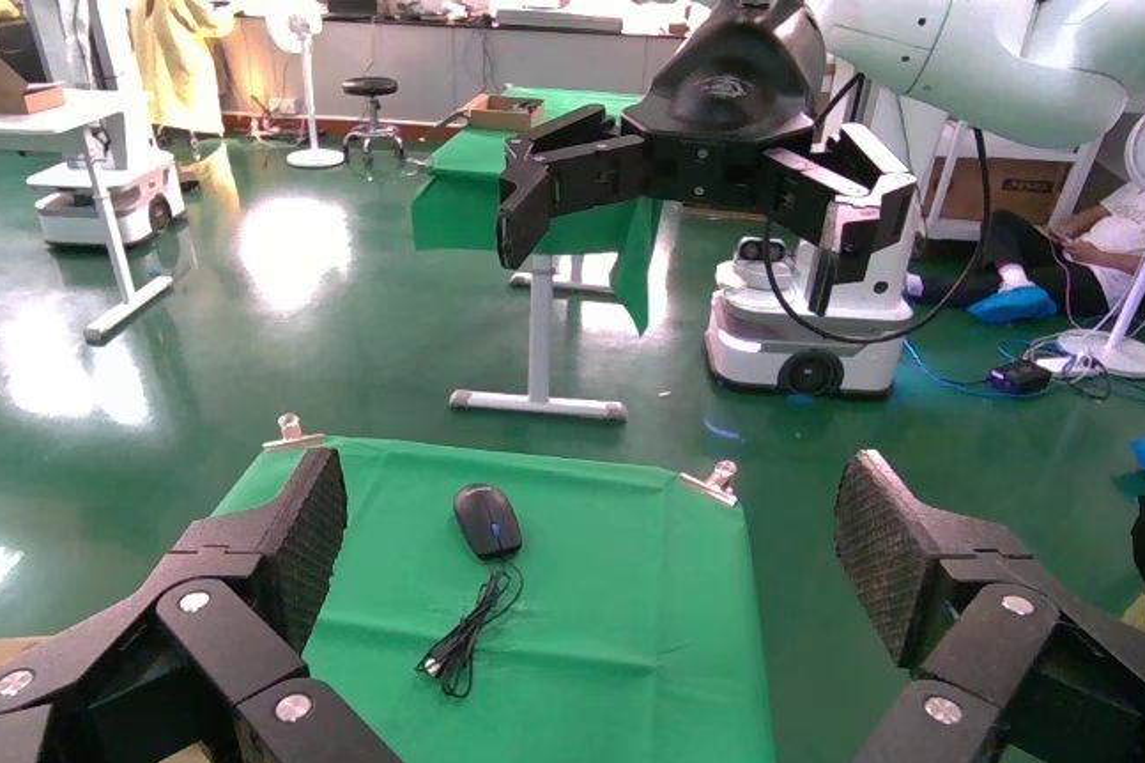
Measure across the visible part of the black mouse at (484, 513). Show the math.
Real size: about 8.8 cm
Endpoints: (472, 485), (504, 557)
Apparent size = sqrt((504 - 472)^2 + (557 - 485)^2) = 79 px
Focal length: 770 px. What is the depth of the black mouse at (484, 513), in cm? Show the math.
Depth = focal length * real size / apparent size = 770 * 8.8 / 79 = 85.8 cm
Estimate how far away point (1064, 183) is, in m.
3.305
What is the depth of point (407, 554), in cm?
79.4
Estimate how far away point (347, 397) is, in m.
2.478
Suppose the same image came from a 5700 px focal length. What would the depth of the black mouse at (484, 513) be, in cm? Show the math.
Depth = focal length * real size / apparent size = 5700 * 8.8 / 79 = 634.9 cm
